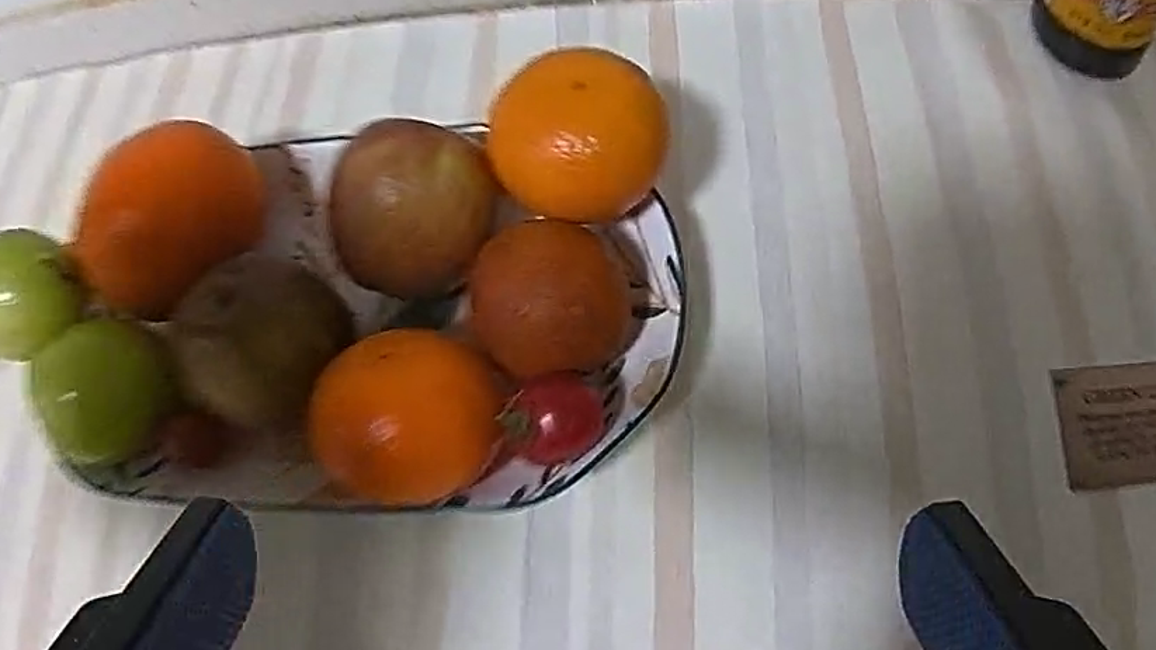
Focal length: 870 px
Q: In the real world, how wide is the small orange seen at [405, 416] (centimetres)? No need to be exact.
A: approximately 6 cm
Q: Range to the small orange seen at [405, 416] (centimetres)? No need to be exact.
A: approximately 25 cm
